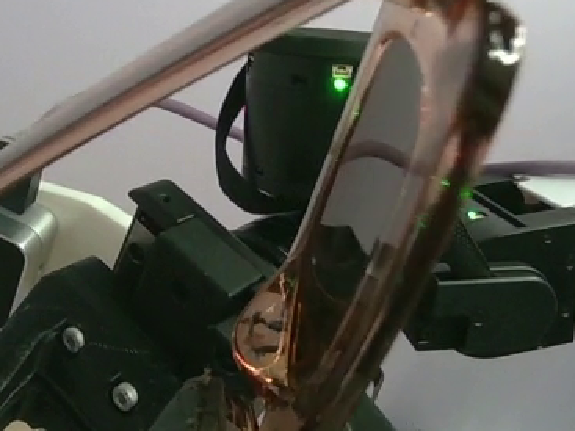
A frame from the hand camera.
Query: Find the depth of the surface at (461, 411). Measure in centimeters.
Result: Roughly 73.9 cm.
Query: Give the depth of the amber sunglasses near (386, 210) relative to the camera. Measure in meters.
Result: Roughly 0.074 m.
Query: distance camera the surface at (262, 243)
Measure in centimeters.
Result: Roughly 21.6 cm.
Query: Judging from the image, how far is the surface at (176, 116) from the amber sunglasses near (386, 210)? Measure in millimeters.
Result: Roughly 602 mm.
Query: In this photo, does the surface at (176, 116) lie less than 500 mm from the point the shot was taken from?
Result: No.
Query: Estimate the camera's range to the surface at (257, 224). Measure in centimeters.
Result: Roughly 23.7 cm.
